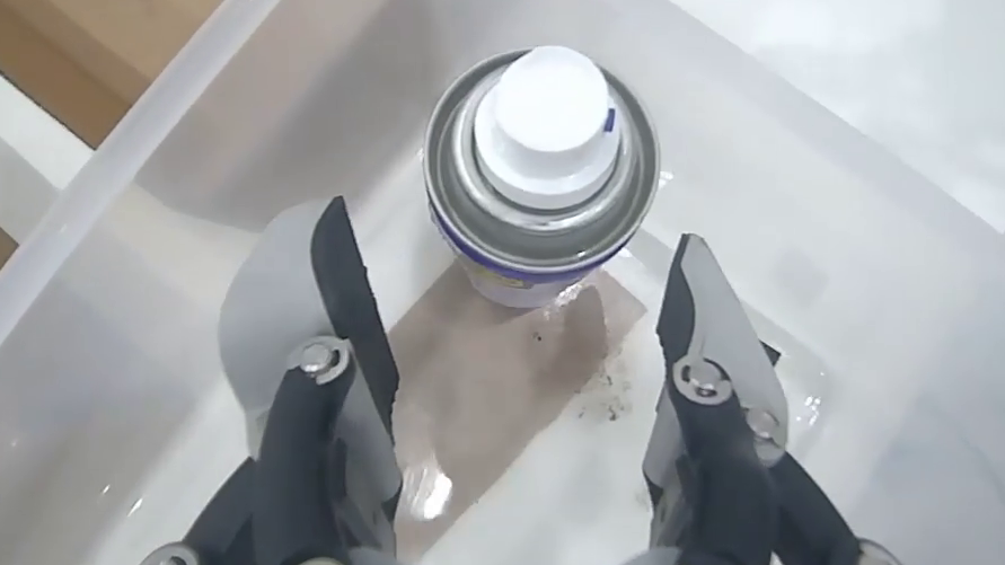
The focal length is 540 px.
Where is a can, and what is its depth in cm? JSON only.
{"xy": [526, 235], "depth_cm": 9.1}
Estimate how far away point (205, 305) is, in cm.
14.6
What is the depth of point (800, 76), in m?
0.204
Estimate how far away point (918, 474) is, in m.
0.178
